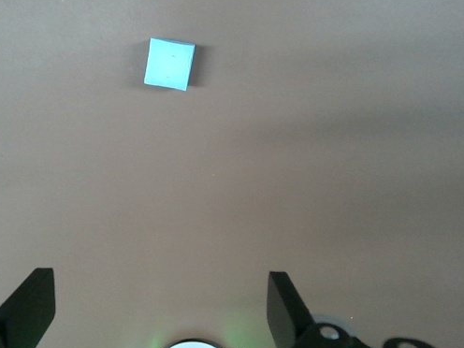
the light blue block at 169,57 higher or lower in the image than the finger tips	higher
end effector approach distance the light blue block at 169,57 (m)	0.336
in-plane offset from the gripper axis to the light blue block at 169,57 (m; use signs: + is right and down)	[-0.010, -0.164]
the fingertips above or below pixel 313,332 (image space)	above
